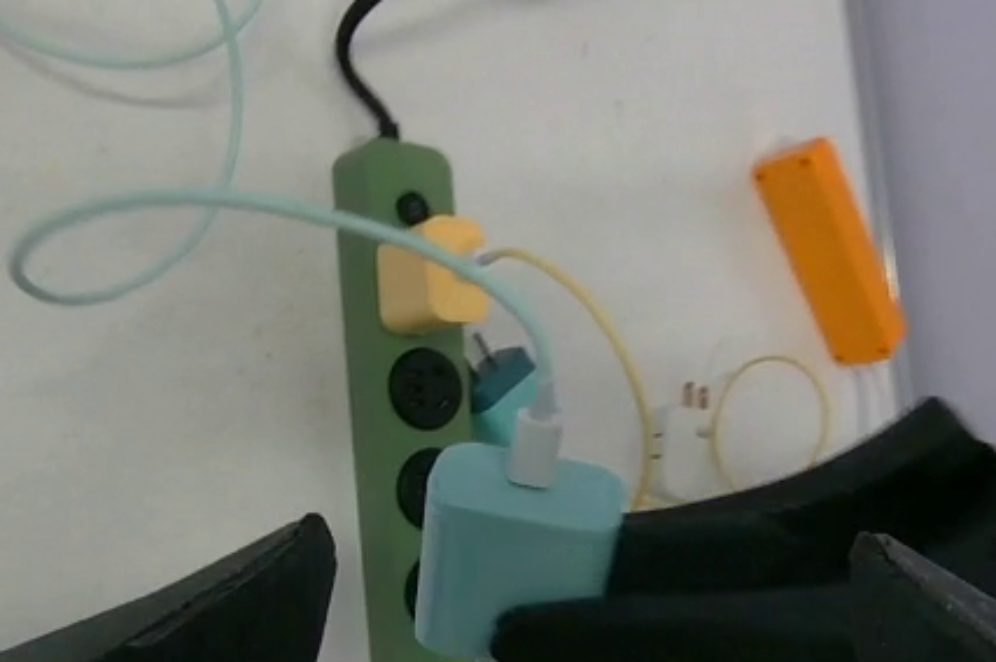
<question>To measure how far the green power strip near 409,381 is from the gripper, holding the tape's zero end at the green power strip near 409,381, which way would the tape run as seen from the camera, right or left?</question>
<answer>right</answer>
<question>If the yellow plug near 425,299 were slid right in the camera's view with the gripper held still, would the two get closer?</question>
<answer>yes</answer>
